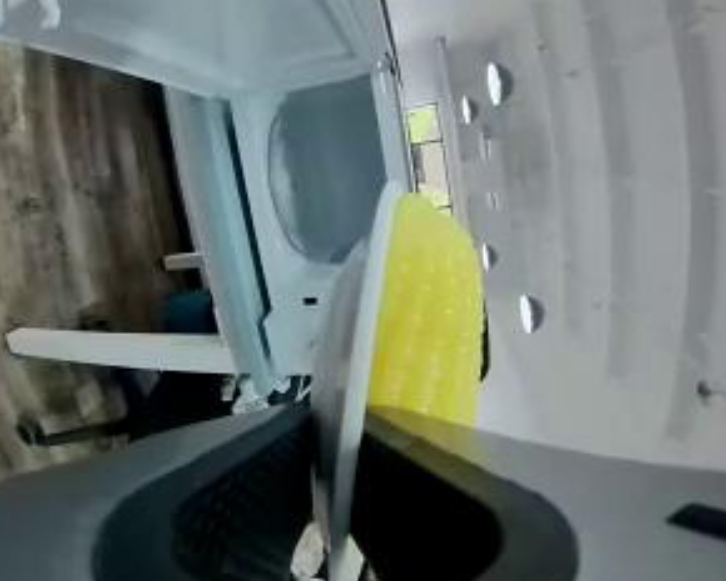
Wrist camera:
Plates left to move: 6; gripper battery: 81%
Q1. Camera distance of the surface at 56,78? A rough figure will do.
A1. About 810 mm from the camera.

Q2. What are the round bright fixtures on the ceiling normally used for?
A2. They are used to light up the room.

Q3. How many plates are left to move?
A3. 6 plates

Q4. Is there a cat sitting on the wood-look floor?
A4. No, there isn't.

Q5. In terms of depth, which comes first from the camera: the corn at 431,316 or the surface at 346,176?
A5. The corn at 431,316, I think.

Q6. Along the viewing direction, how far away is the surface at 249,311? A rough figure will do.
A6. About 547 mm.

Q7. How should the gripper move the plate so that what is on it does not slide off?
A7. Hold it firmly by the rim and keep it level while moving slowly.

